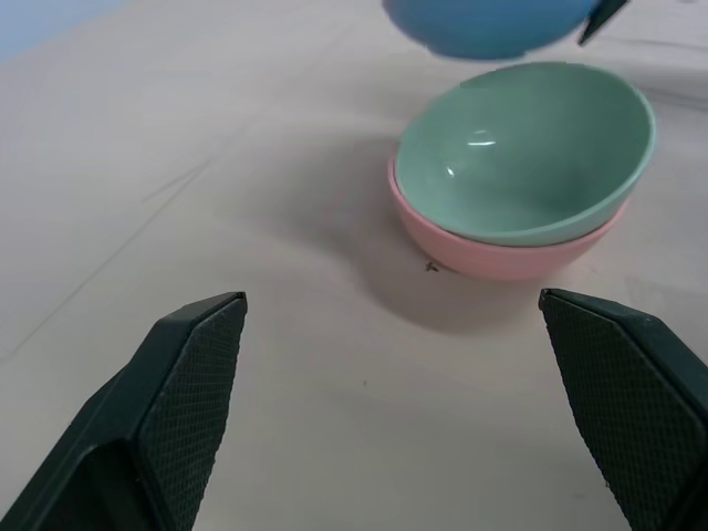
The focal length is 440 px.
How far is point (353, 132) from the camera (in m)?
0.36
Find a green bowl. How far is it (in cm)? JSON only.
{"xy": [527, 157], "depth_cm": 27.5}
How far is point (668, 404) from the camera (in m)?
0.06
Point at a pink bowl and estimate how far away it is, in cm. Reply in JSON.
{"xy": [472, 259], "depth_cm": 21.9}
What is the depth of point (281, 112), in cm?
39.0
